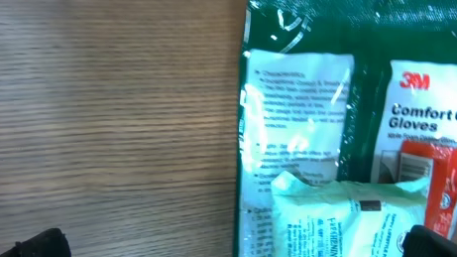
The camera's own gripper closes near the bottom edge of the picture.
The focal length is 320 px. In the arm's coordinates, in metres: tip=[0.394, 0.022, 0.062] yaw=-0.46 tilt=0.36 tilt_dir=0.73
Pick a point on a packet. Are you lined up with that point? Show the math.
Packet: at (345, 221)
Going straight down, the gripper lands at: (215, 178)
Gap right in the image: about 0.056 m
Gap up in the image: about -0.012 m
Image right, in the arm's axes = (cos(yaw), sin(yaw)) = (cos(-0.46), sin(-0.46)) = (0.896, -0.444)
Image up, in the arm's axes = (-sin(yaw), cos(yaw)) = (0.444, 0.896)
Move = gap right * image right + gap up * image up = 0.056 * (0.896, -0.444) + (-0.012) * (0.444, 0.896) = (0.045, -0.036) m
Target = tip + move = (0.394, 0.022) + (0.045, -0.036) = (0.439, -0.014) m
Length of the move = sqrt(0.045^2 + (-0.036)^2) = 0.058 m
Lined up (within 0.02 m)? 0.058 >= 0.02, so no
